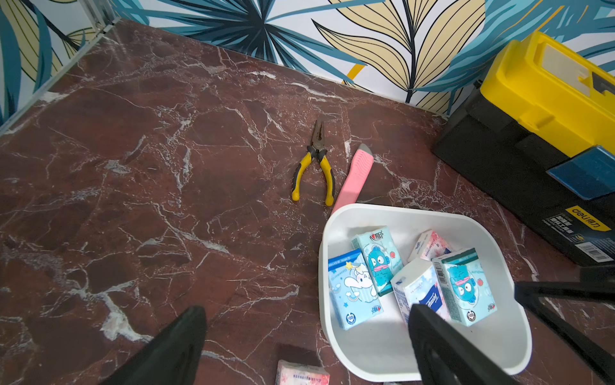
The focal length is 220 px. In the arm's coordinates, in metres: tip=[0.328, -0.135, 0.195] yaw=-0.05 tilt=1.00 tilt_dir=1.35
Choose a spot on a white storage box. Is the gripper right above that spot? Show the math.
White storage box: pixel (372, 348)
Spot straight below the gripper: (266, 317)
Offset right in the image ≈ 0.126 m
Offset up in the image ≈ -0.030 m
Image right, in the arm's axes = (cos(yaw), sin(yaw)) = (cos(-0.05), sin(-0.05)) = (0.999, -0.050)
Image up, in the arm's axes = (-sin(yaw), cos(yaw)) = (0.050, 0.999)
Move = offset right × image right + offset up × image up = 0.126 × (0.999, -0.050) + (-0.030) × (0.050, 0.999) = (0.124, -0.036) m
Target = tip + move = (0.328, -0.135) + (0.124, -0.036) = (0.452, -0.171) m
Length of the move = √(0.124² + (-0.036)²) = 0.129 m
Lined up (within 0.02 m)? 0.129 ≥ 0.02, so no
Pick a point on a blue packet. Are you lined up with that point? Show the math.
Blue packet: pixel (374, 242)
Spot straight below the gripper: (266, 317)
Offset right in the image ≈ 0.131 m
Offset up in the image ≈ 0.082 m
Image right, in the arm's axes = (cos(yaw), sin(yaw)) = (cos(-0.05), sin(-0.05)) = (0.999, -0.050)
Image up, in the arm's axes = (-sin(yaw), cos(yaw)) = (0.050, 0.999)
Move = offset right × image right + offset up × image up = 0.131 × (0.999, -0.050) + 0.082 × (0.050, 0.999) = (0.135, 0.075) m
Target = tip + move = (0.328, -0.135) + (0.135, 0.075) = (0.463, -0.060) m
Length of the move = √(0.135² + 0.075²) = 0.154 m
Lined up (within 0.02 m)? 0.154 ≥ 0.02, so no
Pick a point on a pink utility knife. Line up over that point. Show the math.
Pink utility knife: pixel (362, 163)
Spot straight below the gripper: (266, 317)
Offset right in the image ≈ 0.139 m
Offset up in the image ≈ 0.213 m
Image right, in the arm's axes = (cos(yaw), sin(yaw)) = (cos(-0.05), sin(-0.05)) = (0.999, -0.050)
Image up, in the arm's axes = (-sin(yaw), cos(yaw)) = (0.050, 0.999)
Move = offset right × image right + offset up × image up = 0.139 × (0.999, -0.050) + 0.213 × (0.050, 0.999) = (0.150, 0.206) m
Target = tip + move = (0.328, -0.135) + (0.150, 0.206) = (0.478, 0.071) m
Length of the move = √(0.150² + 0.206²) = 0.255 m
Already lined up (within 0.02 m)? 0.255 ≥ 0.02, so no
